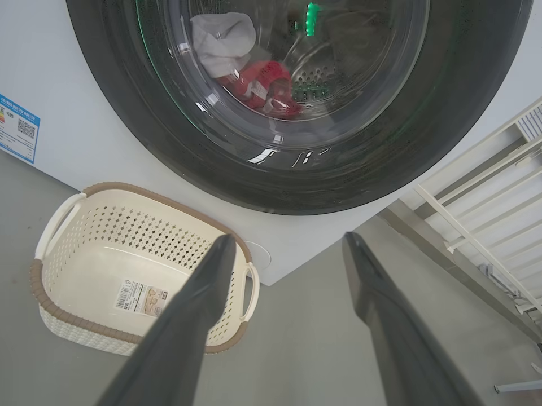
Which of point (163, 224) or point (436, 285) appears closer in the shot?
point (163, 224)

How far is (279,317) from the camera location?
2.095ft

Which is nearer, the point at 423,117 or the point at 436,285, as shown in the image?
the point at 423,117

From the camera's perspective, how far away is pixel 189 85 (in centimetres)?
36.6

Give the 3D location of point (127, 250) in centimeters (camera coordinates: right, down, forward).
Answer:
(-26.4, 8.7, 51.8)

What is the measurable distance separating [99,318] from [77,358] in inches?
2.25

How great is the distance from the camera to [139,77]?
0.33 meters

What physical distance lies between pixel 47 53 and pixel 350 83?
408 mm

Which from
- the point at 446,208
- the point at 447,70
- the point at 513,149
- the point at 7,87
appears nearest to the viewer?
the point at 447,70

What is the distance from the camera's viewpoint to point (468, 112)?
0.30 metres

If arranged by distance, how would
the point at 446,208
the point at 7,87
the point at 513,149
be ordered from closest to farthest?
the point at 7,87
the point at 513,149
the point at 446,208

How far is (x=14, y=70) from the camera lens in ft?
1.22

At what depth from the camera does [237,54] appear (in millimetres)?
409

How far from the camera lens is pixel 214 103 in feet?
1.28

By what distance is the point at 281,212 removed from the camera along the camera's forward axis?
42.5 cm

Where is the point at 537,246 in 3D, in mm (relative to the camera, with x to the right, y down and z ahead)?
(1575, 259, 1496)

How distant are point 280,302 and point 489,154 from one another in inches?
51.50

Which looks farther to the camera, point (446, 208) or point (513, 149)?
point (446, 208)

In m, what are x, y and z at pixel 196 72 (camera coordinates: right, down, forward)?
(-0.105, -0.183, 0.384)

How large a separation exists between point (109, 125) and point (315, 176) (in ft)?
1.02

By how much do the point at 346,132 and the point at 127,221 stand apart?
392mm

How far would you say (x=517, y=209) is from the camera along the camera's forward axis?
137.6 cm

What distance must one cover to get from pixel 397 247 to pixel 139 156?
1.21 meters
